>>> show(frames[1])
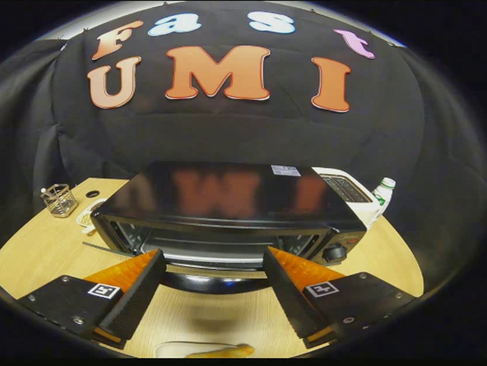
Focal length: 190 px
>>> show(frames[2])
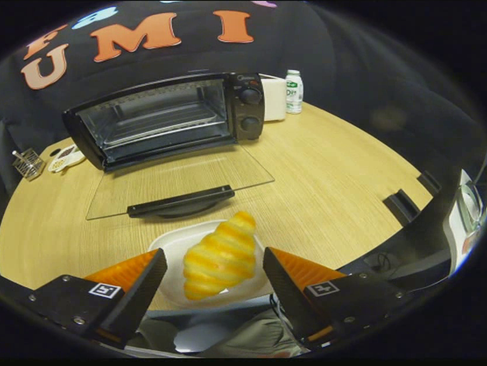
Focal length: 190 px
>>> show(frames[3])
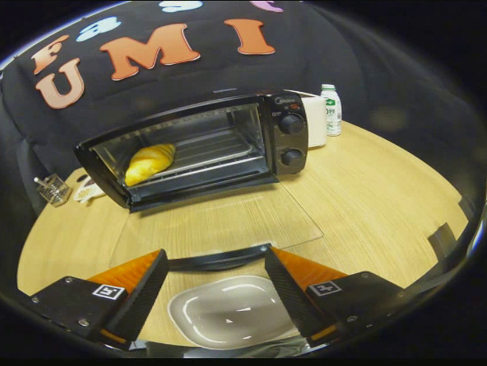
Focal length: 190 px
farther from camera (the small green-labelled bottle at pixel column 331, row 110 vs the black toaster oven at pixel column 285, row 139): the small green-labelled bottle
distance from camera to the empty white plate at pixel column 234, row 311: 161 mm
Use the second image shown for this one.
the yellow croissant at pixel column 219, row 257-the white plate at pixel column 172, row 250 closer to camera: the yellow croissant
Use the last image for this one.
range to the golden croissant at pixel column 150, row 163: 275 mm
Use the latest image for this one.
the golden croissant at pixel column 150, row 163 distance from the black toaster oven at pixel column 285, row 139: 211 mm
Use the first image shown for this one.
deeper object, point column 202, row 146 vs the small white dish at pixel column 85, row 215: point column 202, row 146
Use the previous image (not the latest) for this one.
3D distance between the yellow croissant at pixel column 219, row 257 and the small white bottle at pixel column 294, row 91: 534 mm
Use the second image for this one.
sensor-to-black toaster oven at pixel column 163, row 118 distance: 378 mm
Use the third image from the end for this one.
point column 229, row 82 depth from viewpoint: 682 mm
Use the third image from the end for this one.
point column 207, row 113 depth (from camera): 747 mm
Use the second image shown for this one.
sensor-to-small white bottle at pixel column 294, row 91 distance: 489 mm
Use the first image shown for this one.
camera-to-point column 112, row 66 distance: 582 mm
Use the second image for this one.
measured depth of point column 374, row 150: 431 mm
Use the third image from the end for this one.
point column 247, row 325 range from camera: 218 mm
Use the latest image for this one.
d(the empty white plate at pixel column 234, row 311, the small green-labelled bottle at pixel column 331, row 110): 527 mm
